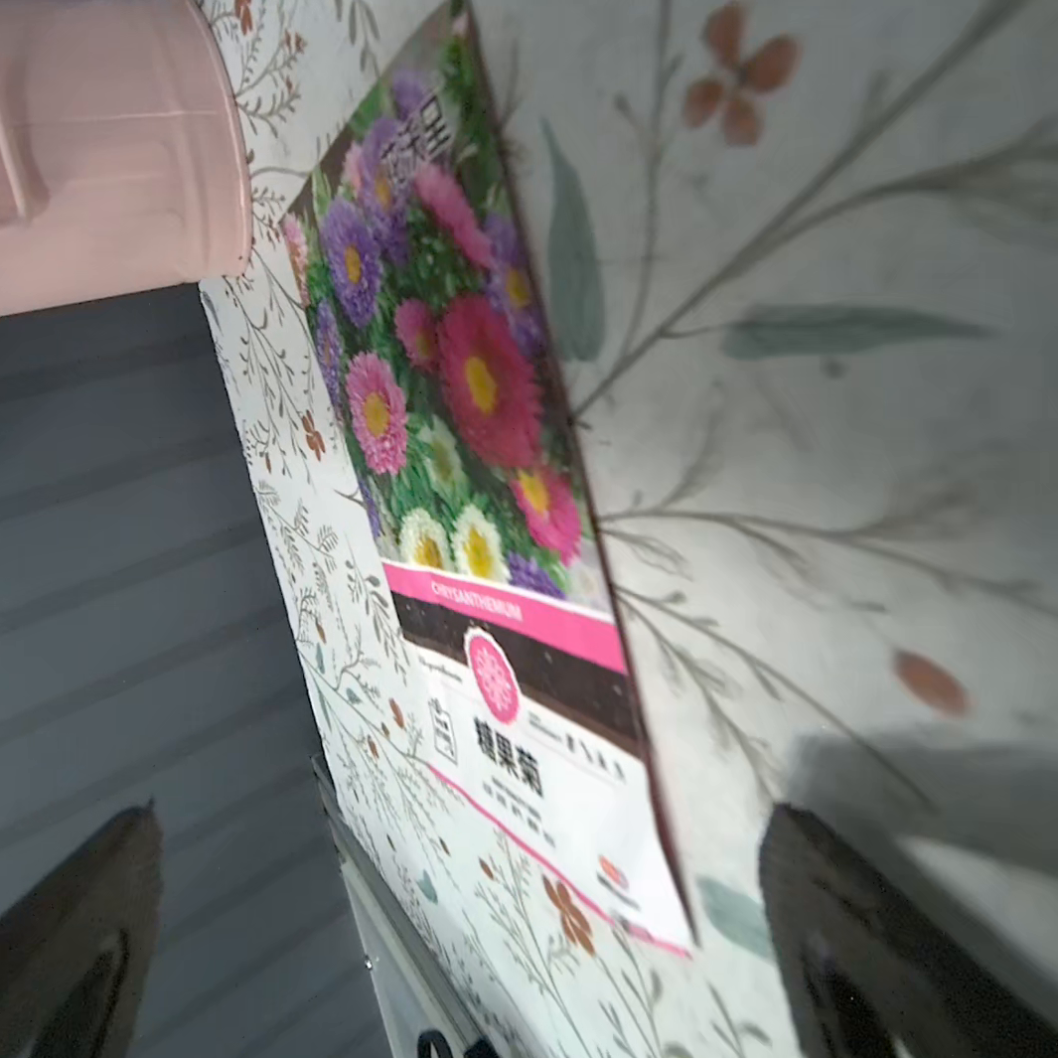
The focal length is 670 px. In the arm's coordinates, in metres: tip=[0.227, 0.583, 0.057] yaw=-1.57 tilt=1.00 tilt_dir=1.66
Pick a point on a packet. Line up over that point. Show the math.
Packet: pixel (478, 458)
Where the gripper would land: (674, 715)
Offset right in the image ≈ -0.059 m
Offset up in the image ≈ 0.018 m
Image right, in the arm's axes = (cos(yaw), sin(yaw)) = (cos(-1.57), sin(-1.57)) = (0.001, -1.000)
Image up, in the arm's axes = (-sin(yaw), cos(yaw)) = (1.000, 0.001)
Move = offset right × image right + offset up × image up = -0.059 × (0.001, -1.000) + 0.018 × (1.000, 0.001) = (0.018, 0.059) m
Goal = tip + move = (0.227, 0.583) + (0.018, 0.059) = (0.245, 0.642) m
Length of the move = √(0.018² + 0.059²) = 0.062 m
Already lined up (within 0.02 m)? 0.062 ≥ 0.02, so no
